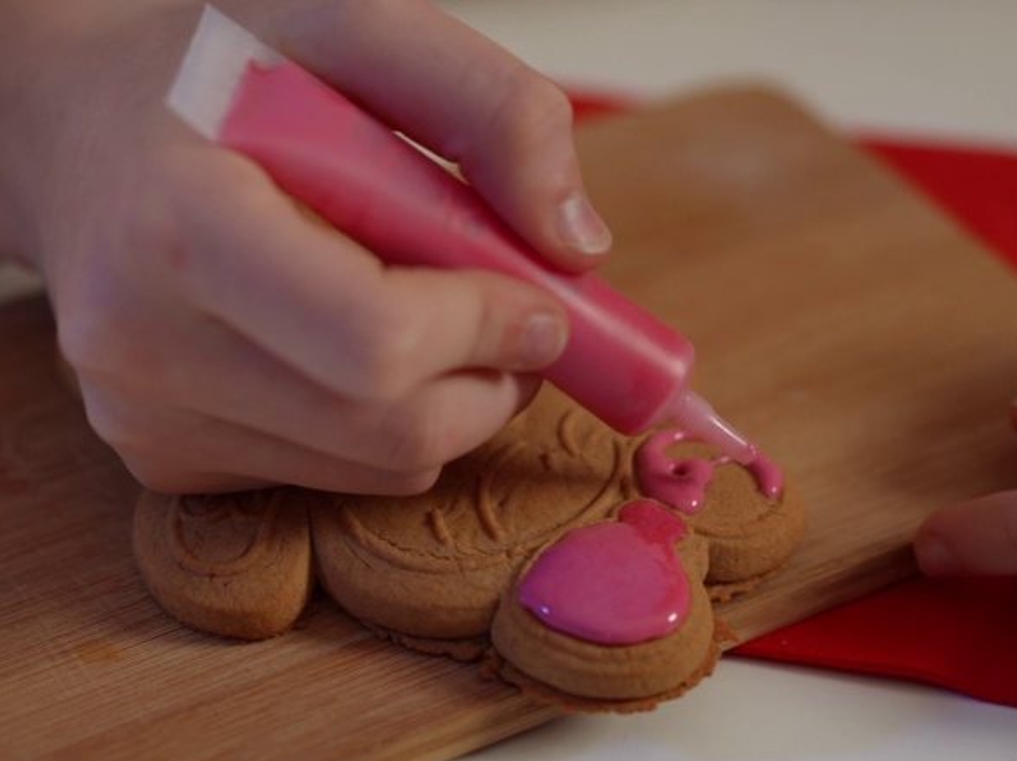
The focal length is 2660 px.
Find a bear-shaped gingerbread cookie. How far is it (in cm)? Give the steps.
Position in the image: (501, 555)
Edges: (139, 562), (788, 555)
Apparent size = sqrt((788 - 139)**2 + (562 - 555)**2) = 649 px
Physical size ~ 11.6 cm
Depth = focal length * physical size / apparent size = 2660 * 11.6 / 649 = 47.5 cm
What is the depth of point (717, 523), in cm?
48.7
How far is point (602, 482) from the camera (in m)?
0.49
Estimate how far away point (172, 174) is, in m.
0.44
